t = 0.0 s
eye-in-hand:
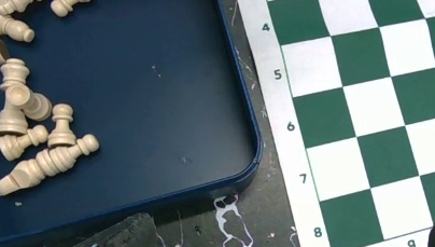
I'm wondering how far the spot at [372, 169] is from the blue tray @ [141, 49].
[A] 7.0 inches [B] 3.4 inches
A
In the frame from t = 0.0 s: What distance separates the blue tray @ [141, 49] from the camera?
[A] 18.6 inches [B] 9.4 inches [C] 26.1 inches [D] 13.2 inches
D
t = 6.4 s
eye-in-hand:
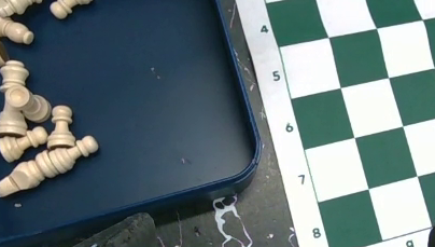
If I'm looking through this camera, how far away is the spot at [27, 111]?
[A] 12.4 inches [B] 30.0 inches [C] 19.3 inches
A
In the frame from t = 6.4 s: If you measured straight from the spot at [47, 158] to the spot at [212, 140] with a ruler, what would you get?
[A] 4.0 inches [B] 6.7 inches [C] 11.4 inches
A
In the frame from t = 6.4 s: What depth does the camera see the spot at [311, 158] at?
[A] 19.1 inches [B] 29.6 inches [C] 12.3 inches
C
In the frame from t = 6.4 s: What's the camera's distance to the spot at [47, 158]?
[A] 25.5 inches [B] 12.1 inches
B
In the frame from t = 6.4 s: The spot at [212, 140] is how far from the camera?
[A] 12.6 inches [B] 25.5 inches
A
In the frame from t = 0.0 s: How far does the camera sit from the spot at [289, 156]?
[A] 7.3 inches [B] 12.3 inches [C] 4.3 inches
B
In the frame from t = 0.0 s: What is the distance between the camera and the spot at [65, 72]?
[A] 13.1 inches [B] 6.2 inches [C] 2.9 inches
A
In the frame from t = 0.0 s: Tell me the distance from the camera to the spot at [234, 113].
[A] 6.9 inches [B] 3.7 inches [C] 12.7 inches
C
